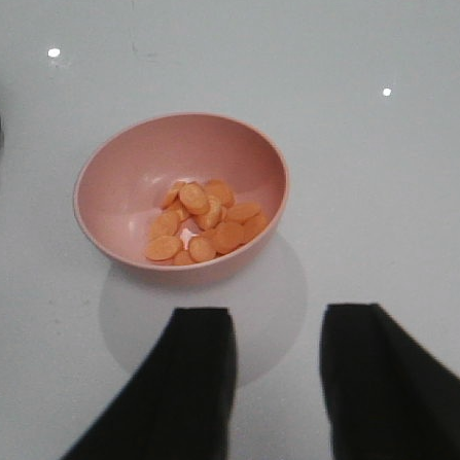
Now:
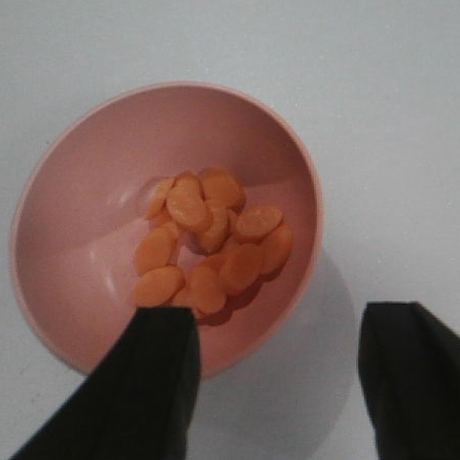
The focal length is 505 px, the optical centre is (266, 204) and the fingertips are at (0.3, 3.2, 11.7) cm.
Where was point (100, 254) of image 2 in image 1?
[126, 224]
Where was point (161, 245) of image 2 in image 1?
[171, 223]
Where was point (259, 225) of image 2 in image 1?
[243, 214]
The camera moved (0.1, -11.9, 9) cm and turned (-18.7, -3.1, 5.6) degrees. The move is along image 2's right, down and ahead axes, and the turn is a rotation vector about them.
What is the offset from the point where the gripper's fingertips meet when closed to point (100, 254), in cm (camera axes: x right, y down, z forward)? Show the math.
In image 1: (126, 224)
Lens distortion: small
Corrected for the turn = (126, 224) rotated by (18.7, 3.1, -5.6) degrees = (145, 69)
Shift in y = 69 - 254 = -185 px
Pixels from centre = 69 - 204 = -135 px
Depth = (focal length × move down - pixels from centre × move ahead) / shift = (505 × (-11.9) - (-135) × 9) / (-185) = (-6009.5 - (-1215)) / (-185) = -4794.5 / (-185) = 25.9 cm
Right of the camera = (x - centre x) × depth / focal length = (100 - 266) × 25.9 / 505 = -8.5 cm
Down from the camera = (y - centre y) × depth / focal length = (254 - 204) × 25.9 / 505 = 2.6 cm
From the fingertips = (right, down, depth) - fingertips = (-8.5, 2.6, 25.9) - (0.3, 3.2, 11.7) = (-8.8, -0.6, 14.2) cm
If I closed now, would that point be between the fingertips? no
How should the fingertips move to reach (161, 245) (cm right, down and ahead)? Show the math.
In image 1: (171, 223)
Lens distortion: small
Corrected for the turn = (171, 223) rotated by (18.7, 3.1, -5.6) degrees = (190, 63)
Shift in y = 63 - 245 = -182 px
Pixels from centre = 63 - 204 = -141 px
Depth = (focal length × move down - pixels from centre × move ahead) / shift = (505 × (-11.9) - (-141) × 9) / (-182) = (-6009.5 - (-1269)) / (-182) = -4740.5 / (-182) = 26.0 cm
Right of the camera = (x - centre x) × depth / focal length = (161 - 266) × 26.0 / 505 = -5.4 cm
Down from the camera = (y - centre y) × depth / focal length = (245 - 204) × 26.0 / 505 = 2.1 cm
From the fingertips = (right, down, depth) - fingertips = (-5.4, 2.1, 26.0) - (0.3, 3.2, 11.7) = (-5.7, -1.1, 14.3) cm
If I closed now, would that point be between the fingertips? no
